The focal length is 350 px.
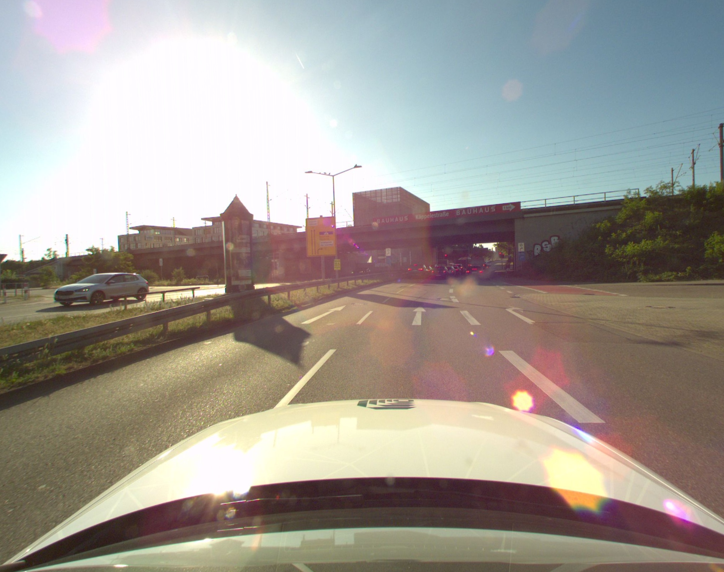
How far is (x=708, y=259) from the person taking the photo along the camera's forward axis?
2060 centimetres

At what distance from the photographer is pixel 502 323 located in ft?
30.2

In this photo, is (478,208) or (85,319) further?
(478,208)

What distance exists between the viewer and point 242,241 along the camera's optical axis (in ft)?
61.2

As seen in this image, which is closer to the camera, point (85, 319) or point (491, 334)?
point (491, 334)

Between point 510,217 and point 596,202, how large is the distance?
25.8 feet

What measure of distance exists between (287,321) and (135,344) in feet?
13.9

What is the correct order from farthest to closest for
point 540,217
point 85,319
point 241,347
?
point 540,217, point 85,319, point 241,347

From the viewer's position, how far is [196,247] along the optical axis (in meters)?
64.6

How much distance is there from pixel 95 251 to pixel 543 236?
67881 mm

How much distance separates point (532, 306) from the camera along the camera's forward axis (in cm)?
1231

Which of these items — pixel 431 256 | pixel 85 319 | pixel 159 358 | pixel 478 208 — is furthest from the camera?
pixel 431 256

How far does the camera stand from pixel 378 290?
900 inches

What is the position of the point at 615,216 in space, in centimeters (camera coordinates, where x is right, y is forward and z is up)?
(2378, 3070, 640)

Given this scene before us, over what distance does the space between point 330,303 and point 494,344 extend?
30.8ft

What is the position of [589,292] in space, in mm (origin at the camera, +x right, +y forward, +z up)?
(11538, 16873, -342)

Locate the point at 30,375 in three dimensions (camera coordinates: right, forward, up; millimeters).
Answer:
(-4285, 4790, -1128)

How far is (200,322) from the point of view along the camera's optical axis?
874cm

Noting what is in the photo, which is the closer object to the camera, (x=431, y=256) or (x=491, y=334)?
(x=491, y=334)

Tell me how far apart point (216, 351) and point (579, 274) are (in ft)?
85.7

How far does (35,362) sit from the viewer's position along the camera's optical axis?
5408mm

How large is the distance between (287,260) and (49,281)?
37.8 m

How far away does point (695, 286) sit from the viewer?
660 inches
